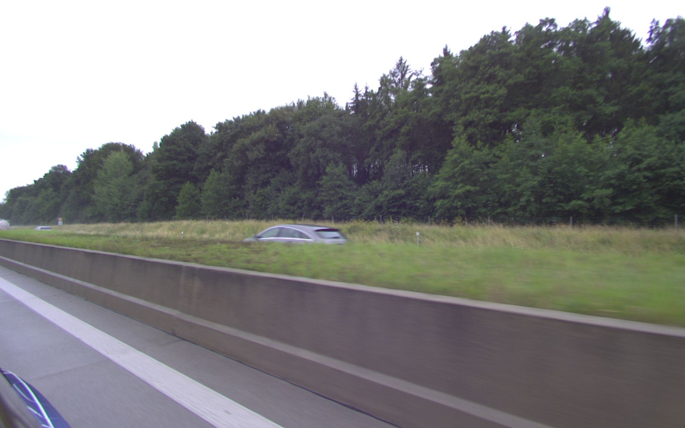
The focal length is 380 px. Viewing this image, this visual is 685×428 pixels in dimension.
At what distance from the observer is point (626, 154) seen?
28.2m

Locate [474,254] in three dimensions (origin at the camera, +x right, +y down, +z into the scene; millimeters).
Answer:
(1701, 508, 4895)

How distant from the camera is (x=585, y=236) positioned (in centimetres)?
2203

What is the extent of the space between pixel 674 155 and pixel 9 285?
36180 mm

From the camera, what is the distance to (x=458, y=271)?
3752mm

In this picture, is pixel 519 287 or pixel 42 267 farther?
pixel 42 267

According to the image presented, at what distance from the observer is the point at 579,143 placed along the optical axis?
97.0 ft

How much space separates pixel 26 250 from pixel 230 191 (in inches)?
2541

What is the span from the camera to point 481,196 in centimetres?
3923

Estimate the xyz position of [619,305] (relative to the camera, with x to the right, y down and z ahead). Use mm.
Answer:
(1611, 521, 2228)

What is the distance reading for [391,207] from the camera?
1659 inches

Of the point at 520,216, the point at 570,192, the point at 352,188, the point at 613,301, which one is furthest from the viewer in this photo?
the point at 352,188

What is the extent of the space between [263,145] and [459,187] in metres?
40.8

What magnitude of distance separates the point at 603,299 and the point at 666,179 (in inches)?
1270

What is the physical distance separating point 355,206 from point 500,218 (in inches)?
693

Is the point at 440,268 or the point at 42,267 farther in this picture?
the point at 42,267

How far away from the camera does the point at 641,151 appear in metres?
27.8

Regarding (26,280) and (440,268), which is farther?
(26,280)

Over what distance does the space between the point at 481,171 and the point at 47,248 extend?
39.7 meters

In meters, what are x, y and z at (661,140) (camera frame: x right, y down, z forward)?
(23.83, -5.33, 28.66)

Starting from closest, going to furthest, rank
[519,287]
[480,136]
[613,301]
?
[613,301] → [519,287] → [480,136]

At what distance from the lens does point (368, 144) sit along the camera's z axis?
186 feet

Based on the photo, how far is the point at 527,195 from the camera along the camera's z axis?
3376 centimetres
